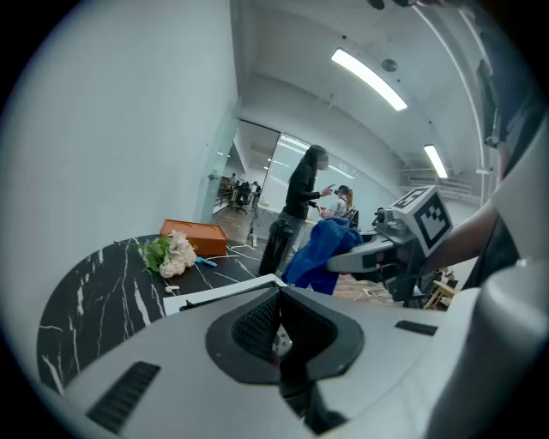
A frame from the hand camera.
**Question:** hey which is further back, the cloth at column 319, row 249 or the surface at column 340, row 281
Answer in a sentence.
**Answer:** The surface at column 340, row 281, it's more distant.

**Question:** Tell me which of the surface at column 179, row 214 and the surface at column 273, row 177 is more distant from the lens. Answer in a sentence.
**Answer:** The surface at column 273, row 177 sits farther back.

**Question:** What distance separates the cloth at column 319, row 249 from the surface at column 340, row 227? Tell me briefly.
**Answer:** Just about 0.04 meters.

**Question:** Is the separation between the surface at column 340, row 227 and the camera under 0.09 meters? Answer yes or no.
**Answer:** No.

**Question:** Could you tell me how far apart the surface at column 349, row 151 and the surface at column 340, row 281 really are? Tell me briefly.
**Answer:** Looks like 2.82 meters.

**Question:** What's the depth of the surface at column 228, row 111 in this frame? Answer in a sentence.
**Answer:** It's about 1.62 meters away.

